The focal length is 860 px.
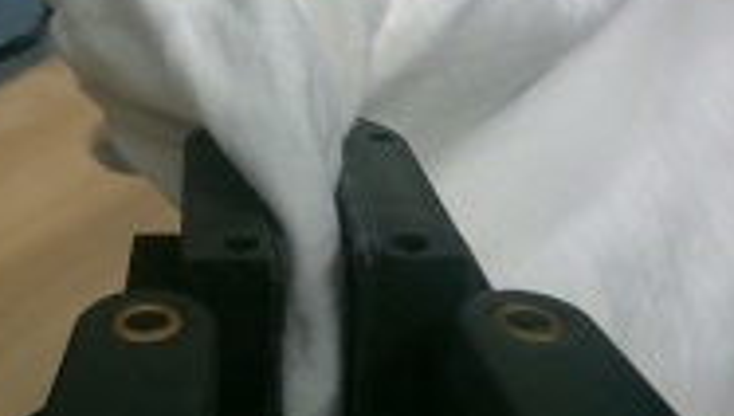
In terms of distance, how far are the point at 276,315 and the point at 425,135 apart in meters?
0.061

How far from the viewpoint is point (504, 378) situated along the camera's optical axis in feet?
0.227

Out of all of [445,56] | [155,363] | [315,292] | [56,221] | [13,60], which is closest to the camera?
[155,363]

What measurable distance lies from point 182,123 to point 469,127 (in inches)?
2.30

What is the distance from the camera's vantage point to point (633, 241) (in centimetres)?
15.3

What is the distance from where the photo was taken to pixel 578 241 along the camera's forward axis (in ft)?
0.485

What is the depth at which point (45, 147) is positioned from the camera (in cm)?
42.0

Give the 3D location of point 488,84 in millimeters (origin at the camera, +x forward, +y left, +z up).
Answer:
(146, -19, 21)

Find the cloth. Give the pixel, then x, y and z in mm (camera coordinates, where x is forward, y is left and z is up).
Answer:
[398,25], at (123, -4, 26)

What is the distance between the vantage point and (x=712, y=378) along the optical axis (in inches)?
5.90

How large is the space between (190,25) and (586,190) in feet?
0.274

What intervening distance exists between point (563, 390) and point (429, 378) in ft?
0.058

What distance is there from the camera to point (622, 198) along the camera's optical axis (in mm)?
156

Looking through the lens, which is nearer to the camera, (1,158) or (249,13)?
(249,13)

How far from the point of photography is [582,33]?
165mm

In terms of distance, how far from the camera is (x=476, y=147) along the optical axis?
0.481ft

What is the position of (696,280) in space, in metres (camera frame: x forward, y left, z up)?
(0.156, -0.054, -0.012)

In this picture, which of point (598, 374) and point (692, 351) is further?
point (692, 351)
